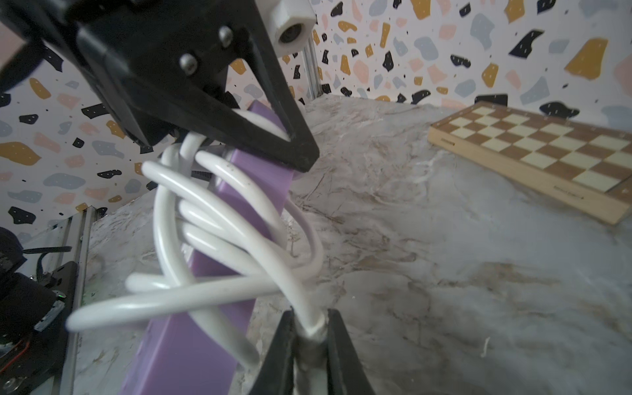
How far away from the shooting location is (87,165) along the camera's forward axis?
513mm

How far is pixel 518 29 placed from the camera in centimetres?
37.5

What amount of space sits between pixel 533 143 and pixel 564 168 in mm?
56

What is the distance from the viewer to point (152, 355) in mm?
75

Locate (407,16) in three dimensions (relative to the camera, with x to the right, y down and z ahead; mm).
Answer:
(213, -372, 491)

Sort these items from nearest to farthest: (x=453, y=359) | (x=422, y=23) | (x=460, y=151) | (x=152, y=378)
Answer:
(x=152, y=378) → (x=453, y=359) → (x=460, y=151) → (x=422, y=23)

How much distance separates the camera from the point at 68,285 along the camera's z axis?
13.13 inches

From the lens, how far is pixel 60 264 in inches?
15.56

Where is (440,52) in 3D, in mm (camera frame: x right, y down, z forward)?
(280, -290, 478)

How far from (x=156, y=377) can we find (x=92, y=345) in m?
0.298

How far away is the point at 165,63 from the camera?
0.077 metres

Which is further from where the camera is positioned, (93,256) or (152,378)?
(93,256)

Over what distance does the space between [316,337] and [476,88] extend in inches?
22.65

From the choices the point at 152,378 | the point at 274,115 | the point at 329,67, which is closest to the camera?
the point at 152,378

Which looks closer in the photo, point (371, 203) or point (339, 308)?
point (339, 308)

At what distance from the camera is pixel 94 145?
50.9cm

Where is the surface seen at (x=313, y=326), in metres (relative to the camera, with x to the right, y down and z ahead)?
(0.001, 0.042, 0.077)

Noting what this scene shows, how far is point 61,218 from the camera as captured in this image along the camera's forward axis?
0.515 meters

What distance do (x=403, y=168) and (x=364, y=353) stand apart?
0.266 meters

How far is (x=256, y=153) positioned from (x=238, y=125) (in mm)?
13

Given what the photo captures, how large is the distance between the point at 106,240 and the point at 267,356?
1.690ft

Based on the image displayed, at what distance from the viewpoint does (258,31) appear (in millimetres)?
98

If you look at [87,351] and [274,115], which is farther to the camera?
[87,351]
